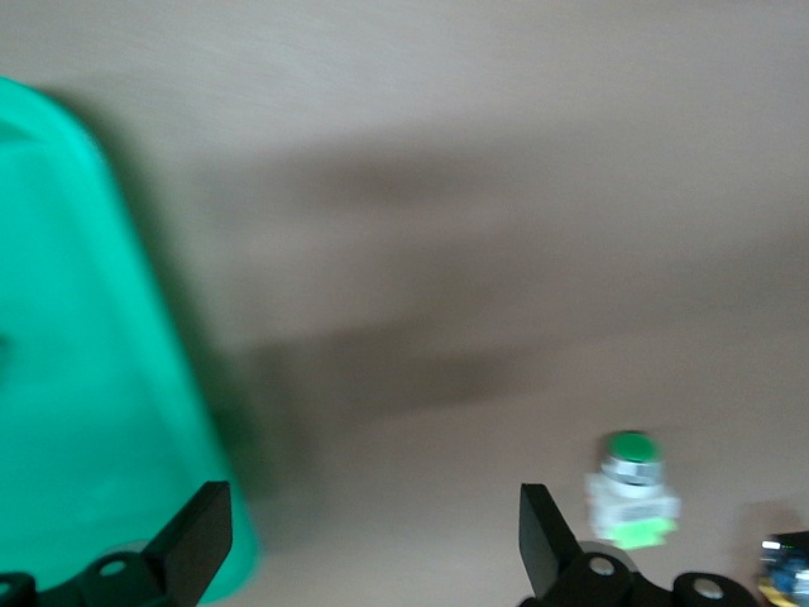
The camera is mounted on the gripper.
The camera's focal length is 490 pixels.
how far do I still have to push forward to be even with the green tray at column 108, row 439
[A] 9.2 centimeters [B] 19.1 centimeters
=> A
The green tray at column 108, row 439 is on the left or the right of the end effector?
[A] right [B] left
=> B
